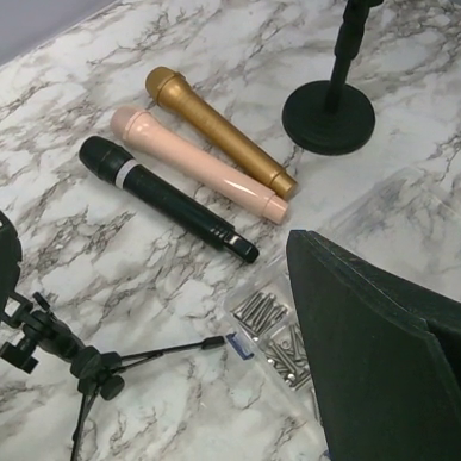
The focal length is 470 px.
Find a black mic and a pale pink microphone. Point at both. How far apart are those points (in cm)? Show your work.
Black mic: pixel (101, 155), depth ~ 53.2 cm
Pale pink microphone: pixel (132, 124), depth ~ 55.0 cm
Difference across the image ~ 5.0 cm
Depth difference = 55.0 - 53.2 = 1.8 cm
Total distance = sqrt(difference across the image**2 + depth difference**2) = sqrt(5.0**2 + 1.8**2) = 5.3 cm
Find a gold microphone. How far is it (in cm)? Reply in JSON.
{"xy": [167, 86], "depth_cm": 57.8}
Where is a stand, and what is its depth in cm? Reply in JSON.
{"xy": [329, 116], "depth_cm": 56.0}
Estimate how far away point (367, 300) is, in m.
0.091
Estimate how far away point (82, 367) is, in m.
0.303
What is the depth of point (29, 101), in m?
0.644
